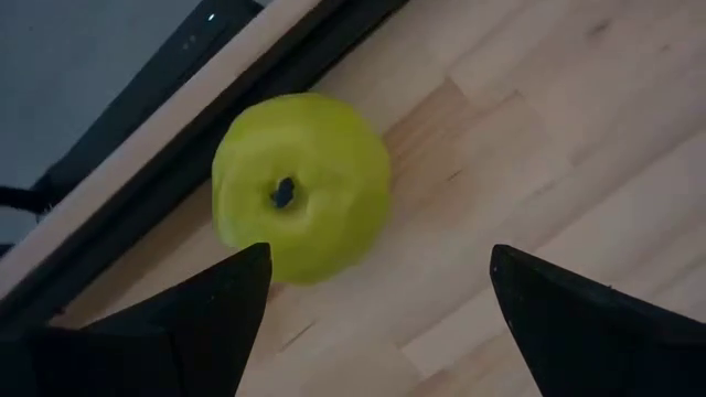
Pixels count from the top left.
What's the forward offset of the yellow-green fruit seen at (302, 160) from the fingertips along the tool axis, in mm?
about 14 mm
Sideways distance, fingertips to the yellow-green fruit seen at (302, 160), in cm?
2.7 cm left
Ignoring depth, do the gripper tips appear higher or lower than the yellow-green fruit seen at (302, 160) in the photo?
lower
